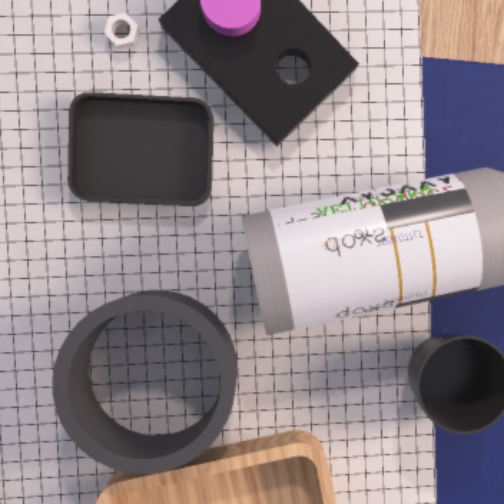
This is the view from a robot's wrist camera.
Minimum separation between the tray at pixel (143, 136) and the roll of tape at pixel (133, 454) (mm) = 48
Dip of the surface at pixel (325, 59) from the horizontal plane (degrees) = 0
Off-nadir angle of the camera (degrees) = 0
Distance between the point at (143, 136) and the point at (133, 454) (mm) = 173
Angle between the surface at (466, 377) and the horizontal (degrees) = 0
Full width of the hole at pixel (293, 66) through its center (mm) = 20
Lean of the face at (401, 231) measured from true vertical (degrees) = 76
